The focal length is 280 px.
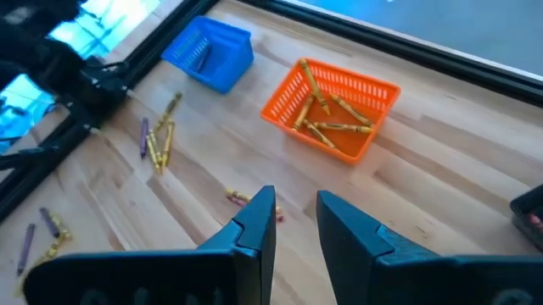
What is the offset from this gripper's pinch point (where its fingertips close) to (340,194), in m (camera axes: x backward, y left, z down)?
(-0.250, -0.073, 0.035)

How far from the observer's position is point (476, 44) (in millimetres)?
1324

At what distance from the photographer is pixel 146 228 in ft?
1.418

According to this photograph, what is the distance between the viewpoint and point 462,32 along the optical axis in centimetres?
137.4

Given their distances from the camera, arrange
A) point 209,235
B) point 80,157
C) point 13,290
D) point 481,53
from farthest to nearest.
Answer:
point 481,53 → point 80,157 → point 13,290 → point 209,235

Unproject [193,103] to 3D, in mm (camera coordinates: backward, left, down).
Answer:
(-520, 157, -94)

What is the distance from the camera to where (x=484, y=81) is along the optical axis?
357 millimetres

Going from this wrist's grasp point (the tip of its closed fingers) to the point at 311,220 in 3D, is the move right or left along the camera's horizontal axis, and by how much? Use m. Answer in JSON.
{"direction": "right", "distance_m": 0.035}

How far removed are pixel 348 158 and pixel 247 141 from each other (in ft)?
0.592

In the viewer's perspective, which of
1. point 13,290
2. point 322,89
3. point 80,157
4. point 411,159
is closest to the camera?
point 411,159

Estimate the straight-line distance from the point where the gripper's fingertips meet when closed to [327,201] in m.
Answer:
0.018

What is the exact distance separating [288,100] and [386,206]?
199 mm

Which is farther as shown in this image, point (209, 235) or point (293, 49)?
point (293, 49)

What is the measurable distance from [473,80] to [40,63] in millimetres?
665

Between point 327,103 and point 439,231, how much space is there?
0.735 ft

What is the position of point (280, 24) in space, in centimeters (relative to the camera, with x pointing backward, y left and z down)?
(-53.5, -0.8, -25.0)

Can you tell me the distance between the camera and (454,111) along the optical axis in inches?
14.10

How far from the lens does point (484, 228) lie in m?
0.295

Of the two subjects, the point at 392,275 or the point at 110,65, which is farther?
the point at 110,65

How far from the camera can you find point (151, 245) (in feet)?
1.367

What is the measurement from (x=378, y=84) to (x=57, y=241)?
582 millimetres

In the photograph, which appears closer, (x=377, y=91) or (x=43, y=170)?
(x=377, y=91)

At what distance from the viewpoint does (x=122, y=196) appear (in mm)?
477

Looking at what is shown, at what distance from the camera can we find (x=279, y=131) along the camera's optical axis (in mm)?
431

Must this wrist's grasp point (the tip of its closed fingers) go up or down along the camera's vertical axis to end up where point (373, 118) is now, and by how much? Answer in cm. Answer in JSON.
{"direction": "up", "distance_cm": 6.8}

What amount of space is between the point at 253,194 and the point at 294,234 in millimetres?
84

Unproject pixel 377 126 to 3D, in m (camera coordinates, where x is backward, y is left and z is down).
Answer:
(-0.324, -0.120, -0.031)
